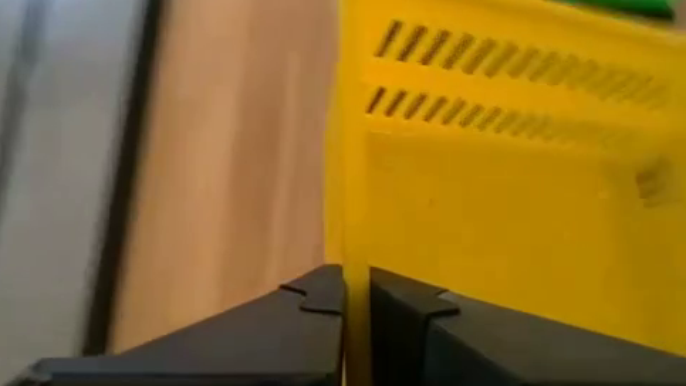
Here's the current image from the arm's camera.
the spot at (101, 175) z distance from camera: 55 inches
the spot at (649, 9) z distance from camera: 13 inches
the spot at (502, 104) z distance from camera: 7 inches
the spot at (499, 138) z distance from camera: 7 inches
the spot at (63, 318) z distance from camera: 51 inches
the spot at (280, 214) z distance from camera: 16 inches
